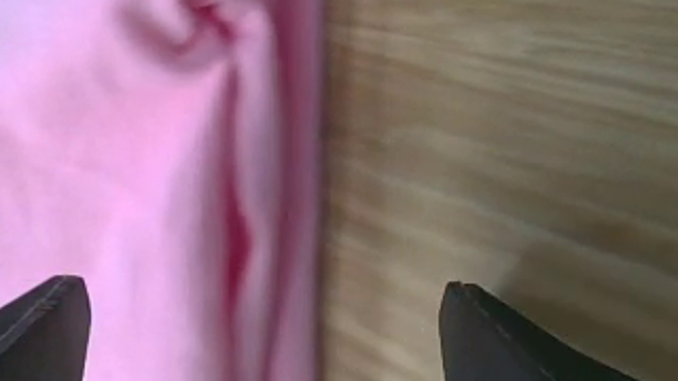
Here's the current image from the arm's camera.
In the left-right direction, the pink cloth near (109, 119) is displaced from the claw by 3.2 cm to the left.
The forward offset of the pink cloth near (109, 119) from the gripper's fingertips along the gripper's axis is 4.2 cm.
